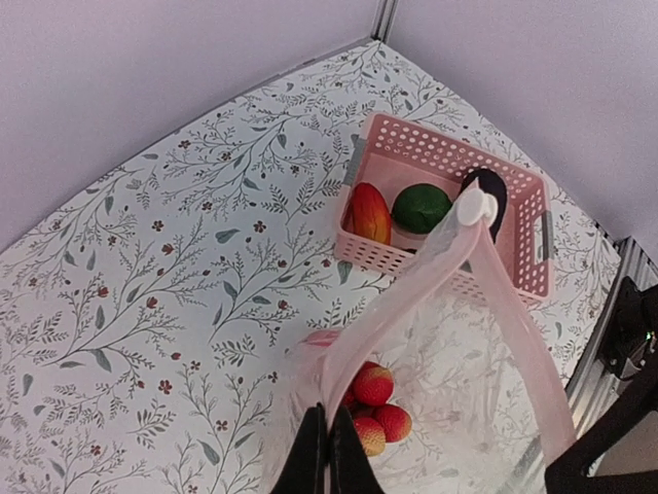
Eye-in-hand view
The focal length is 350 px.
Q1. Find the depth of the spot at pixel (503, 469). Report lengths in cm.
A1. About 34 centimetres

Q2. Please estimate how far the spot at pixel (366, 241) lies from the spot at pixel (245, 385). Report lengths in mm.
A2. About 213 millimetres

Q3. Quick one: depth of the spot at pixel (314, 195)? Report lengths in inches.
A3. About 19 inches

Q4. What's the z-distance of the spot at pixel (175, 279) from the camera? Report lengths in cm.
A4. About 41 centimetres

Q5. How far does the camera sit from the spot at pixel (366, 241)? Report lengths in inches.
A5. About 15 inches

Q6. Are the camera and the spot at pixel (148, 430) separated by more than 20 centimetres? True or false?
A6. True

